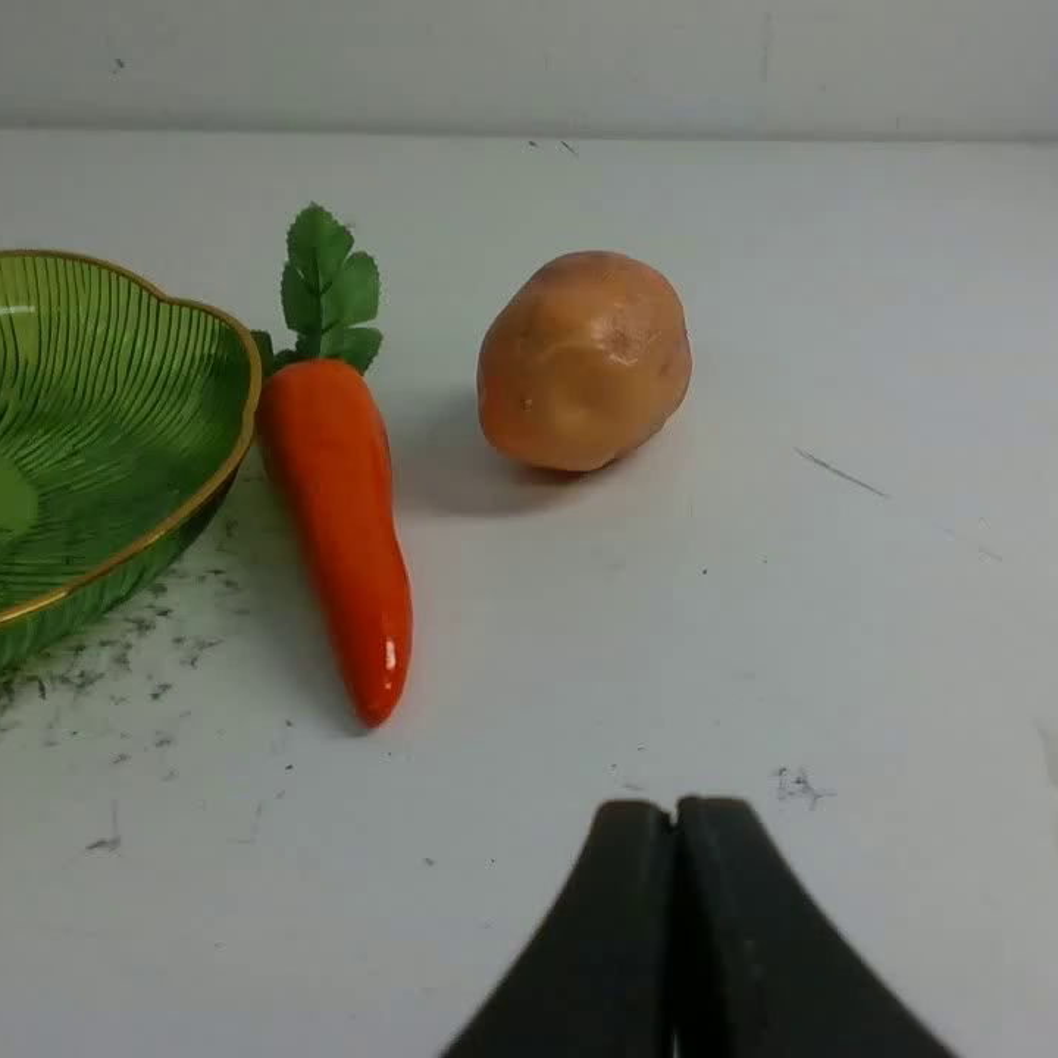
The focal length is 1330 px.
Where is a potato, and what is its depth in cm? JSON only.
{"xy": [584, 362], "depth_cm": 41.0}
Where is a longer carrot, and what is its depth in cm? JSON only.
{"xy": [343, 500], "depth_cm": 38.2}
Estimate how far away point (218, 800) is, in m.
0.321
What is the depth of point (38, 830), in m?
0.311
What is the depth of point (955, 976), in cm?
28.5
